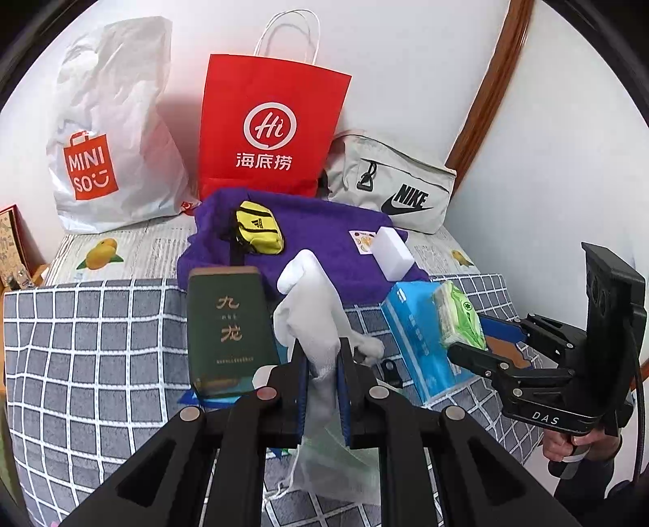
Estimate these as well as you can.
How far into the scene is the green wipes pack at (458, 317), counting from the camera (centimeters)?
It's roughly 17.4 cm from the lens.
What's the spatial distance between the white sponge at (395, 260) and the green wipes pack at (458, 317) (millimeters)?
Somewhere around 214 mm.
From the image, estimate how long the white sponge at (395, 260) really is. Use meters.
Around 0.089 m, longest side.
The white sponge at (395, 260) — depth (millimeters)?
It's 380 mm away.
